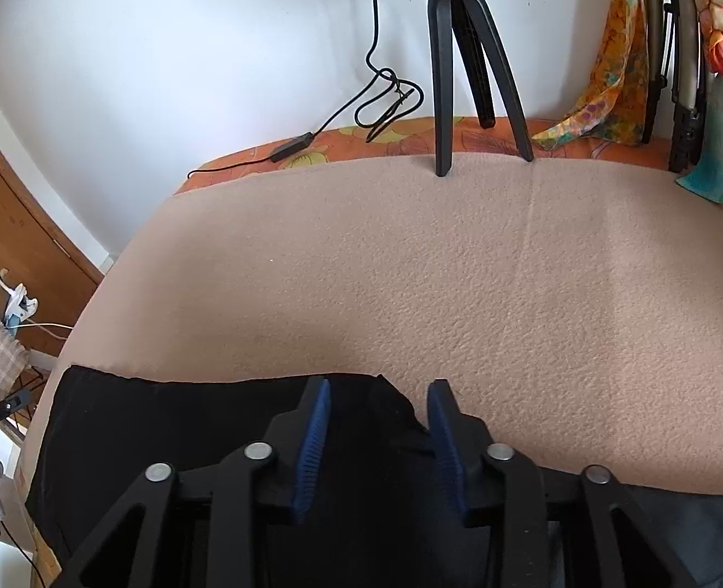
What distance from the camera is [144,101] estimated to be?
0.457 metres

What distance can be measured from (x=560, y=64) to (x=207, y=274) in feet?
1.331

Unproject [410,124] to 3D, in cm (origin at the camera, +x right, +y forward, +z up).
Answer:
(5.4, 35.1, 19.6)

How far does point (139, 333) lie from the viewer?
28.4 centimetres

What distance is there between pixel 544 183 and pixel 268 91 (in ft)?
1.221

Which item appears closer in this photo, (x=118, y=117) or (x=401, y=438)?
(x=401, y=438)

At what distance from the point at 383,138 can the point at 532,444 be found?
1.087 feet

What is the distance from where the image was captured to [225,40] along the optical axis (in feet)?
1.084

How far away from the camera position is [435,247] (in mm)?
221

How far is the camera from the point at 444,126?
0.240 metres

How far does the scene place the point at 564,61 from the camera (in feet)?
0.749

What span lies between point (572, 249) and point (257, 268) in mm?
238

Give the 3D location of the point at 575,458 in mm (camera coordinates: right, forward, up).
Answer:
(96, 116, -74)

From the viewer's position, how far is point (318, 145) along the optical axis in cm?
39.1

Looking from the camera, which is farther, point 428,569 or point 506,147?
point 506,147

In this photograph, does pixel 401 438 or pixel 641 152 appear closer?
pixel 401 438

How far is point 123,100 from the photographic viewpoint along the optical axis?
18.23 inches

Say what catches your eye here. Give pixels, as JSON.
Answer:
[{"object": "black cable", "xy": [382, 105]}]
